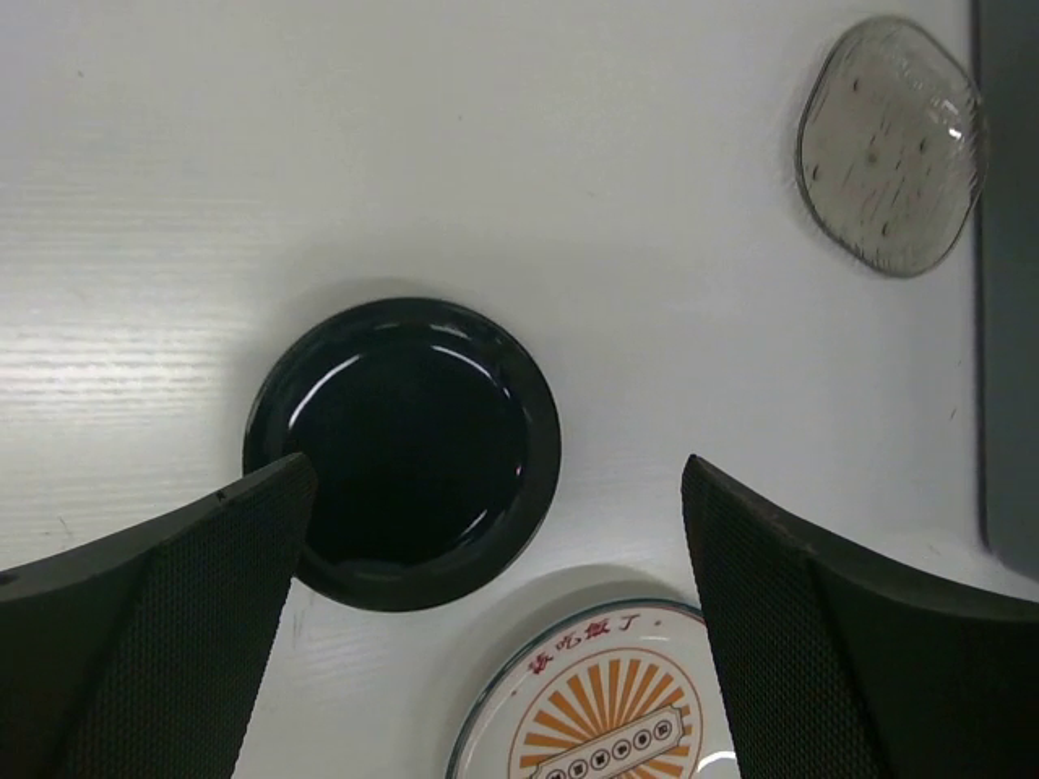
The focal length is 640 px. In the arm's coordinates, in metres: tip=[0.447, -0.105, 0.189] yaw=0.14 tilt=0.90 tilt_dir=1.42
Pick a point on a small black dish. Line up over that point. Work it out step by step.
Small black dish: pixel (416, 406)
Going straight down, the gripper lands at: (390, 418)
Offset right in the image: about 0.013 m
Offset up in the image: about 0.006 m
Image right, in the arm's axes = (cos(yaw), sin(yaw)) = (cos(0.14), sin(0.14)) = (0.990, 0.140)
Image up, in the arm's axes = (-sin(yaw), cos(yaw)) = (-0.140, 0.990)
Move = offset right * image right + offset up * image up = 0.013 * (0.990, 0.140) + 0.006 * (-0.140, 0.990) = (0.012, 0.008) m
Goal = tip + move = (0.447, -0.105) + (0.012, 0.008) = (0.459, -0.097) m
Length of the move = sqrt(0.012^2 + 0.008^2) = 0.014 m
Already lined up (within 0.02 m)? 0.014 < 0.02, so yes
